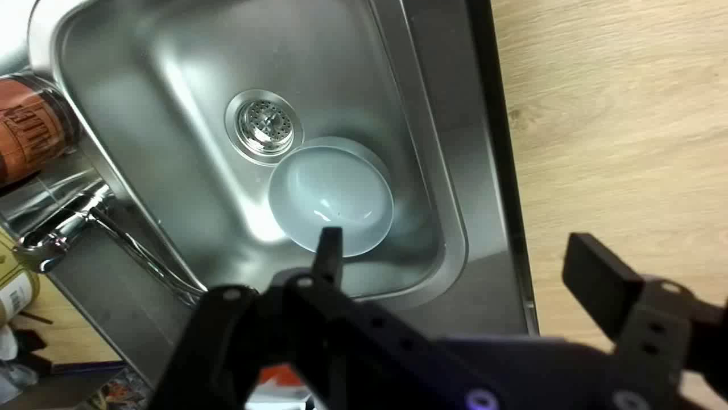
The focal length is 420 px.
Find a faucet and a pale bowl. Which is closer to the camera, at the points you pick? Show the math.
Faucet: at (63, 228), depth ~ 47.0 cm
Pale bowl: at (330, 196), depth ~ 60.8 cm
Comparison: 47.0 < 60.8
Answer: faucet
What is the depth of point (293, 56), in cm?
51.1
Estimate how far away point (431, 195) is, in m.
0.431
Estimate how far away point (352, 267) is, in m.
0.598
